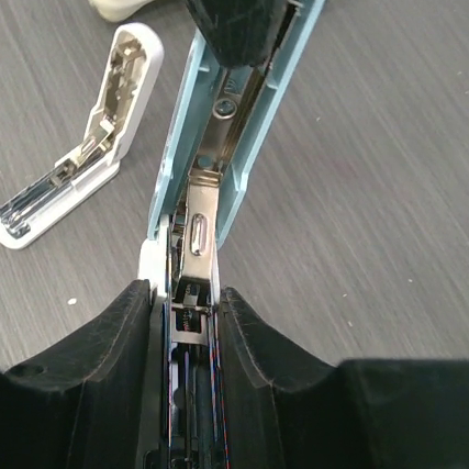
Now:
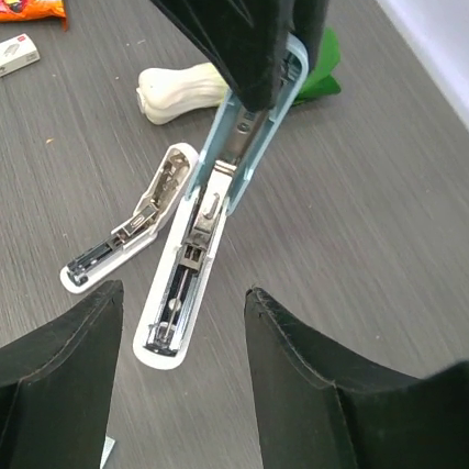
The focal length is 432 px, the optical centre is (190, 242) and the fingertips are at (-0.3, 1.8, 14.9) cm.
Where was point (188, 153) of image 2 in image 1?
[145, 39]
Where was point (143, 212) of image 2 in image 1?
[95, 134]
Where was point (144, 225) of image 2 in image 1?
[97, 152]
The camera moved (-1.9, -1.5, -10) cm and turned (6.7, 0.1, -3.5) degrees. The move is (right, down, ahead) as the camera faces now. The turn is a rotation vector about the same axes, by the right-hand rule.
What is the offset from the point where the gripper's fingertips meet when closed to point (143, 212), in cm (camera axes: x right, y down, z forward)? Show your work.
In image 1: (95, 134)
Lens distortion: small
Without the rotation = (95, 134) rotated by (-6.7, -0.1, 3.5) degrees = (101, 181)
Disparity in x = 101 − 143 = -42 px
Pixels from centre = 101 − 190 = -89 px
Depth = (focal length × move right − pixels from centre × move ahead) ÷ disparity = (432 × (-1.9) − (-89) × (-10)) ÷ (-42) = (-820.8 − 890) ÷ (-42) = -1710.8 ÷ (-42) = 40.7 cm
Right of the camera = (x − centre x) × depth ÷ focal length = (143 − 190) × 40.7 ÷ 432 = -4.4 cm
Down from the camera = (y − centre y) × depth ÷ focal length = (212 − 242) × 40.7 ÷ 432 = -2.8 cm
Offset = (right, down, depth) − fingertips = (-4.4, -2.8, 40.7) − (-0.3, 1.8, 14.9) = (-4.1, -4.6, 25.8) cm
Between the fingers? no
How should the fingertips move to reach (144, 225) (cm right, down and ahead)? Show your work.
In image 1: (97, 152)
Lens distortion: small
Without the rotation = (97, 152) rotated by (-6.7, -0.1, 3.5) degrees = (102, 198)
Disparity in x = 102 − 144 = -42 px
Pixels from centre = 102 − 190 = -88 px
Depth = (focal length × move right − pixels from centre × move ahead) ÷ disparity = (432 × (-1.9) − (-88) × (-10)) ÷ (-42) = (-820.8 − 880) ÷ (-42) = -1700.8 ÷ (-42) = 40.5 cm
Right of the camera = (x − centre x) × depth ÷ focal length = (144 − 190) × 40.5 ÷ 432 = -4.3 cm
Down from the camera = (y − centre y) × depth ÷ focal length = (225 − 242) × 40.5 ÷ 432 = -1.6 cm
Offset = (right, down, depth) − fingertips = (-4.3, -1.6, 40.5) − (-0.3, 1.8, 14.9) = (-4.0, -3.4, 25.6) cm
Between the fingers? no
